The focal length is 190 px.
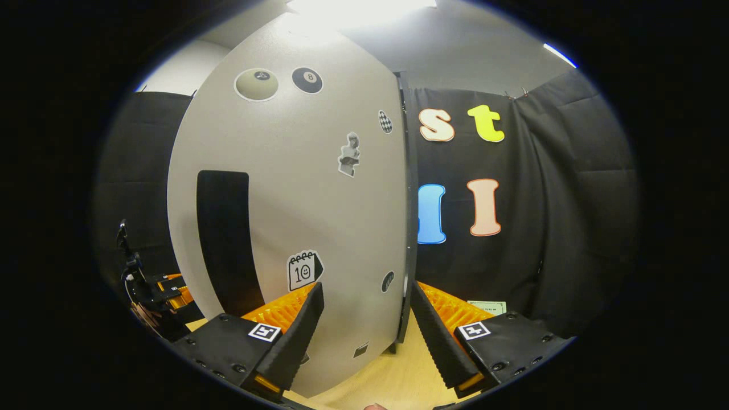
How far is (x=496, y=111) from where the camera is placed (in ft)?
2.24

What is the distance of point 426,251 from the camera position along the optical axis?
2.539 ft

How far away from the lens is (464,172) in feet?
2.44

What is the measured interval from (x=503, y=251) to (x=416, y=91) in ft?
3.62

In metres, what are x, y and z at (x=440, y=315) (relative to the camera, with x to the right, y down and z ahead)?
(0.045, 0.073, 0.085)

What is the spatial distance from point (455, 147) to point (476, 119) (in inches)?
10.18

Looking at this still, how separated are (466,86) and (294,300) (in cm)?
131.7

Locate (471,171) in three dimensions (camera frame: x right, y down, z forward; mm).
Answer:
(495, -199, 736)

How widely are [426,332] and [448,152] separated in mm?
867

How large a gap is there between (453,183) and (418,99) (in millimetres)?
594

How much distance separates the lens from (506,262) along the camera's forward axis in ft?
2.11

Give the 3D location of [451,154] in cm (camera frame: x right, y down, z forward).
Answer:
(40.8, -29.5, 76.5)

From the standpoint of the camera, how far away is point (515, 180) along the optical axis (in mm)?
655

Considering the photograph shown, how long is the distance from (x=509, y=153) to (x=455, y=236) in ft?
1.85

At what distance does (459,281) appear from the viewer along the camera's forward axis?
72.1 centimetres

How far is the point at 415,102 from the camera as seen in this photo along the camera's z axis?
83.6 cm

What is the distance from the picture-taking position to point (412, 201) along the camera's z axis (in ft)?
1.09

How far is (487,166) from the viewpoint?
2.329ft
